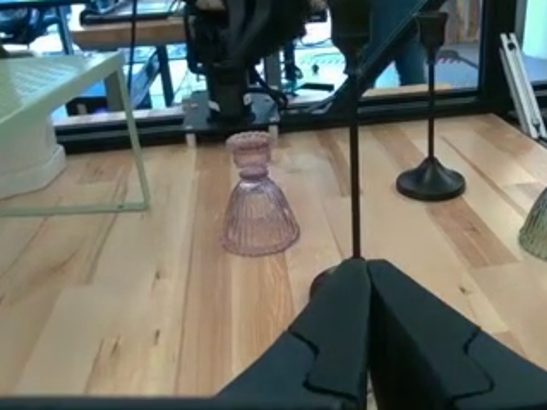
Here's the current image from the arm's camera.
Pixel [259, 232] — depth?
Answer: about 47.4cm
Tell me the distance from the viewpoint to pixel [239, 349].
Answer: about 36.7cm
Please identify which of pixel [156, 199] and pixel [131, 319] is nearest the camera.
Answer: pixel [131, 319]
Tell me: pixel [458, 146] or pixel [18, 275], which is nearer the camera?
Answer: pixel [18, 275]
From the camera, how far is pixel [314, 35]?
Answer: about 51.6cm
What distance is there between pixel [458, 146] and pixel [314, 35]?
Answer: about 25.2cm
